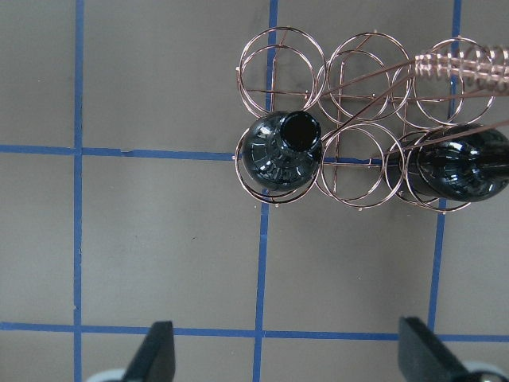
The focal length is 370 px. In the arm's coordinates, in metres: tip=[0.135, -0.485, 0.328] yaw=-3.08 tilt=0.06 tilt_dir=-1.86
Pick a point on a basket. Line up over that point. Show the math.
Basket: at (469, 64)
Spot straight below the gripper: (261, 225)
Offset right in the image ≈ 0.084 m
Offset up in the image ≈ 0.113 m
Image right, in the arm's axes = (cos(yaw), sin(yaw)) = (cos(-3.08), sin(-3.08)) = (-0.998, -0.062)
Image up, in the arm's axes = (-sin(yaw), cos(yaw)) = (0.062, -0.998)
Move = offset right × image right + offset up × image up = 0.084 × (-0.998, -0.062) + 0.113 × (0.062, -0.998) = (-0.077, -0.118) m
Goal = tip + move = (0.135, -0.485) + (-0.077, -0.118) = (0.058, -0.603) m
Distance to move = √((-0.077)² + (-0.118)²) = 0.141 m
Already lined up (within 0.02 m)? 0.141 ≥ 0.02, so no
